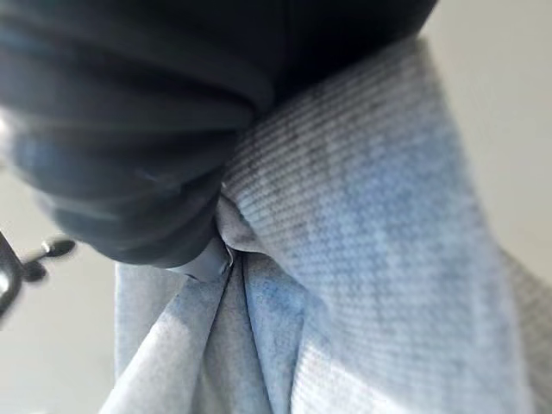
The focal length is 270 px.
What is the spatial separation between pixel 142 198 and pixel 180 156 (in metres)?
0.014

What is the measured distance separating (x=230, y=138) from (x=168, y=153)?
1.9cm

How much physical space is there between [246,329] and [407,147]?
0.073 m

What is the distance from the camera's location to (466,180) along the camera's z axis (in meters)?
0.063

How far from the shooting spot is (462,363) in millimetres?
68

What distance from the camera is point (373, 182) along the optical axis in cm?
7.0

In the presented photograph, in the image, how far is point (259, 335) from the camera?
3.53 inches

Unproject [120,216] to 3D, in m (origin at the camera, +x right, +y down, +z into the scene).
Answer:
(-0.036, -0.001, 0.069)

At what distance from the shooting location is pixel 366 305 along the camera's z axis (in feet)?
0.257

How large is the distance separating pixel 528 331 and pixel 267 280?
0.068 meters

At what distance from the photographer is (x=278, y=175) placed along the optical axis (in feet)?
0.269

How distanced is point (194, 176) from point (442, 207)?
0.203ft

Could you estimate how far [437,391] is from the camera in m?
0.073

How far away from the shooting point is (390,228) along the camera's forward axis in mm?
72

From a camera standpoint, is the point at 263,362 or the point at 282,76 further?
the point at 263,362

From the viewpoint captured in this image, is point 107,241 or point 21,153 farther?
point 107,241

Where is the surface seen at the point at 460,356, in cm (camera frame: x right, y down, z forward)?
(5.0, 3.4, 6.8)

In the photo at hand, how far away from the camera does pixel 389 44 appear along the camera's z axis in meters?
0.059

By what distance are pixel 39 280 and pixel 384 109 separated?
35.8 cm

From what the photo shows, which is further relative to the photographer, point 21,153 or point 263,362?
point 263,362

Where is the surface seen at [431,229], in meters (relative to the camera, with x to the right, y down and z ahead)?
(0.042, 0.002, 0.068)
